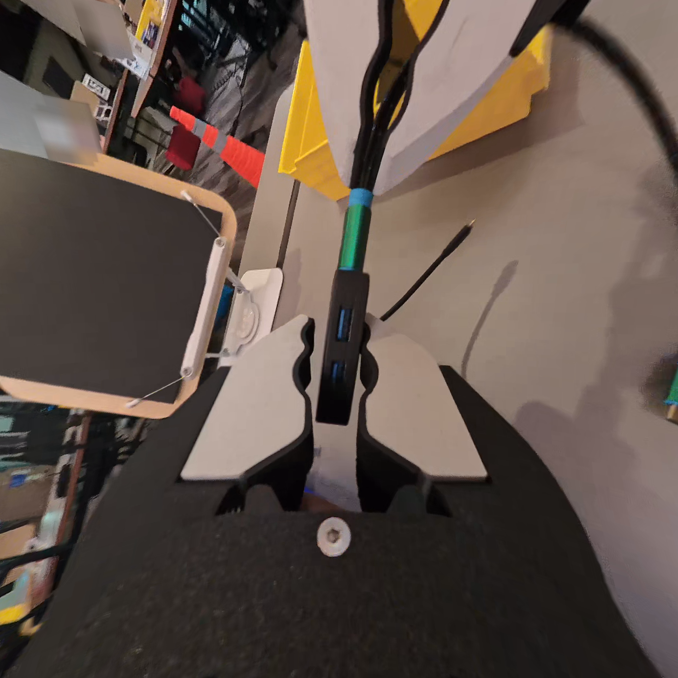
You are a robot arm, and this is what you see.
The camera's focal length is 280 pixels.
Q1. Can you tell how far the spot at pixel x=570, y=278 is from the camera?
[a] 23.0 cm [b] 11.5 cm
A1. a

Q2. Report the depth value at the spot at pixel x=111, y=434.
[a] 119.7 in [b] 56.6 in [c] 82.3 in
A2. c

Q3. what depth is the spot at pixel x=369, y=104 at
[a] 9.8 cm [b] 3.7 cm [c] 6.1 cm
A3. a

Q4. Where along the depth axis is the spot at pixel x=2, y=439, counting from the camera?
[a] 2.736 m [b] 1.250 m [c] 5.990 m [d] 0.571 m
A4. b

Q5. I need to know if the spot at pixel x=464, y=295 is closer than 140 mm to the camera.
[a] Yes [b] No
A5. b

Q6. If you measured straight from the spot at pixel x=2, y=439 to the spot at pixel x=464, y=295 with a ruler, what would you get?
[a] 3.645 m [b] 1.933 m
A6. b

